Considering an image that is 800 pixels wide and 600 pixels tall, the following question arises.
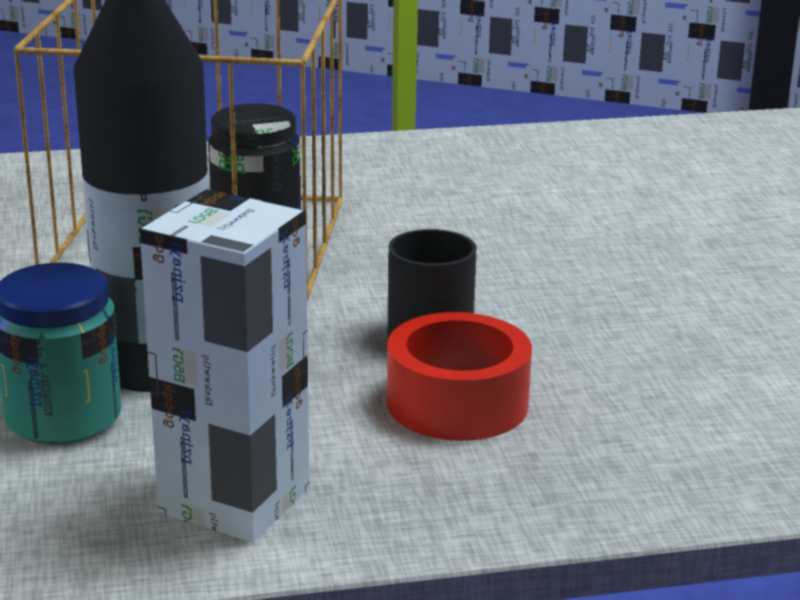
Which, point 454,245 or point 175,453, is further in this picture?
point 454,245

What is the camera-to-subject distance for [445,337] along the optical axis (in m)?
1.14

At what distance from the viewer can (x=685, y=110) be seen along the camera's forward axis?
428.7cm

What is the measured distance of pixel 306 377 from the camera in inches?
38.77

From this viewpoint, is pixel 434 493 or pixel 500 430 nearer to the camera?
pixel 434 493

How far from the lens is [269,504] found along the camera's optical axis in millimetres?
975

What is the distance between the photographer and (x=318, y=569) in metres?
0.94

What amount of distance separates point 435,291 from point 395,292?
0.03 m

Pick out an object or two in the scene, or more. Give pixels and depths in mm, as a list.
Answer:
- box (228, 360): 917 mm
- jar (58, 353): 1031 mm

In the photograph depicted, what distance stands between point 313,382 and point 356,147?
19.22 inches

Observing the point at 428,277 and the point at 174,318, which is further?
the point at 428,277

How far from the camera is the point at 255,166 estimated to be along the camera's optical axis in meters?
1.24

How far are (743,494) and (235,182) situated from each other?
466mm

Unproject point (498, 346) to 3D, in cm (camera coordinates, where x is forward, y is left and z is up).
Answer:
(113.3, -7.1, -3.4)

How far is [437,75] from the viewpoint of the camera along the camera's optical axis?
4.47m

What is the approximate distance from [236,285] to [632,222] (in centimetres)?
61.9

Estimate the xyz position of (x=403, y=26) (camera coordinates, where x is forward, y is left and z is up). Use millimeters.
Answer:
(2452, -5, 430)

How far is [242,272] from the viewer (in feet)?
2.90
